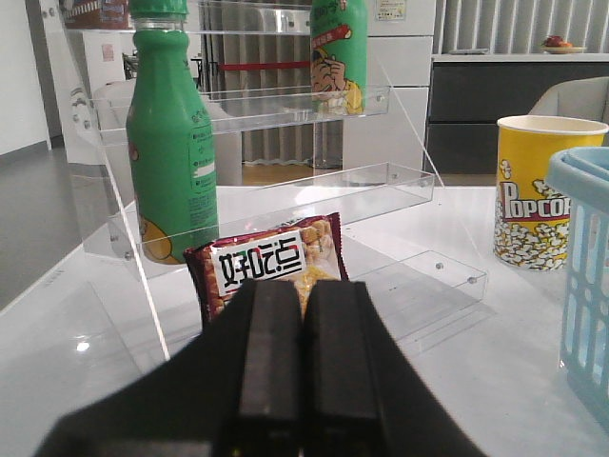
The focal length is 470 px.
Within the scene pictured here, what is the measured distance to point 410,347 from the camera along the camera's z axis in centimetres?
44.3

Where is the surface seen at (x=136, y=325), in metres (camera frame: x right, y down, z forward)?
(-0.173, 0.121, 0.482)

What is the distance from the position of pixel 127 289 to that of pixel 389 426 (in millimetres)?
536

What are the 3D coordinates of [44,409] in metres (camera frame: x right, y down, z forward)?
(-0.205, 0.159, 0.369)

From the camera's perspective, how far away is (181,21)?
0.342 meters

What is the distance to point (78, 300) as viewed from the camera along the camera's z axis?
53.0 cm

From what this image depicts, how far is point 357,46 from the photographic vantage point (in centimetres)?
51.9

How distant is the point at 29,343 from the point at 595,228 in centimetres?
49.8

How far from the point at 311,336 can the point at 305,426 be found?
21 millimetres

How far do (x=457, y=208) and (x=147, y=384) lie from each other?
0.798 meters

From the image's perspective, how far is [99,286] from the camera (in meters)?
0.561

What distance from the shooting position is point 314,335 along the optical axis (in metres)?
0.090

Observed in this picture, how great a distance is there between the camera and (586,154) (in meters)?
0.376

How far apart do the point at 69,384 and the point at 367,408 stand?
1.330ft

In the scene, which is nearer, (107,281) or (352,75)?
(352,75)

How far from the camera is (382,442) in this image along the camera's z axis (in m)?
0.070

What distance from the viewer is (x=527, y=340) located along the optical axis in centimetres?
45.2

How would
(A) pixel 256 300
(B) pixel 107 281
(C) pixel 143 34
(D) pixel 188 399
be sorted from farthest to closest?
(B) pixel 107 281 > (C) pixel 143 34 > (A) pixel 256 300 > (D) pixel 188 399

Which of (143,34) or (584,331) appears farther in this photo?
(584,331)

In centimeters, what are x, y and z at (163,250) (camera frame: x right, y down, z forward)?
(-11.4, 3.5, 37.4)

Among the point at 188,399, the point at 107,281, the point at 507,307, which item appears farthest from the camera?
the point at 107,281

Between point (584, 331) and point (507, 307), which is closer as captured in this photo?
point (584, 331)

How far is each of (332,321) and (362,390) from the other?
0.020 meters
